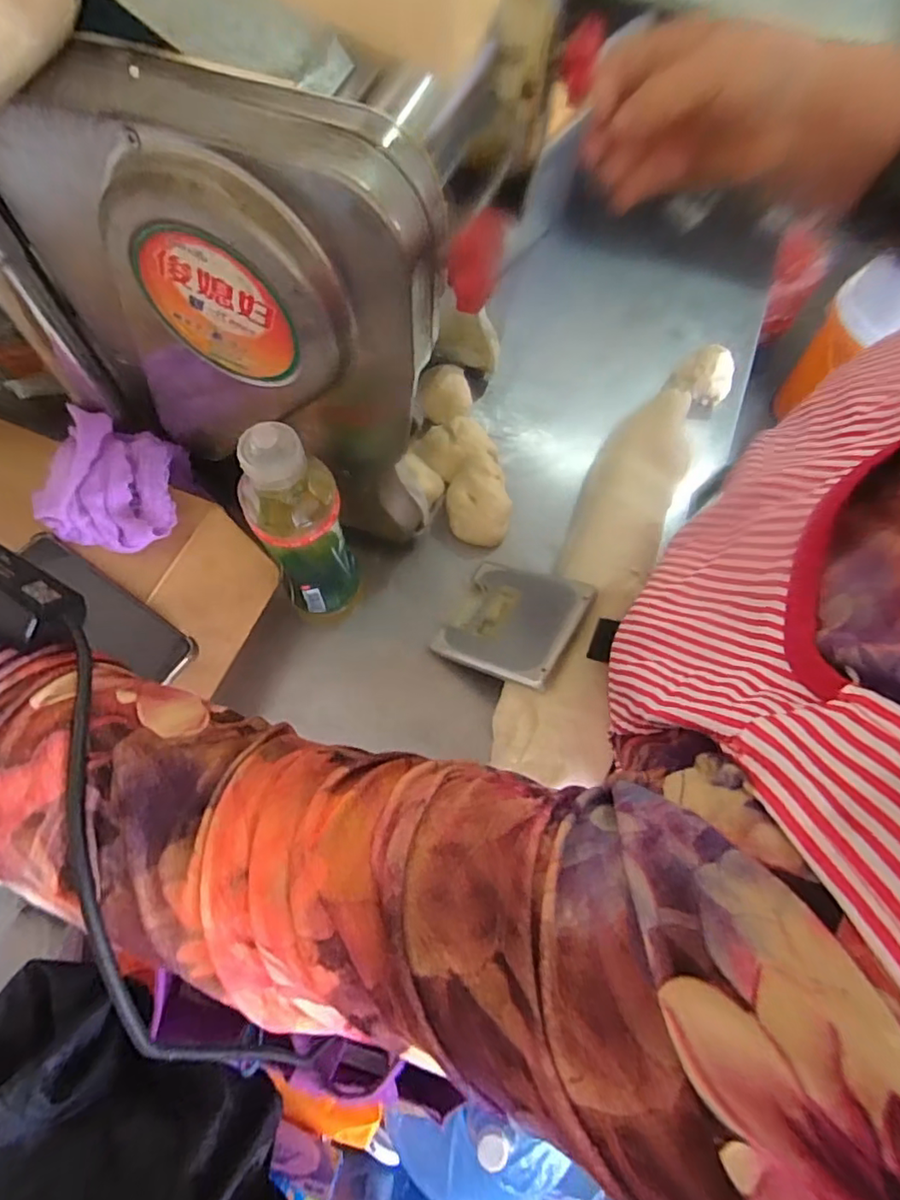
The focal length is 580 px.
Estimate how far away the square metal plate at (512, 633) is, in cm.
51.3
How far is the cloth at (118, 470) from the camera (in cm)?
47.6
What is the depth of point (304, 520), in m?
0.442
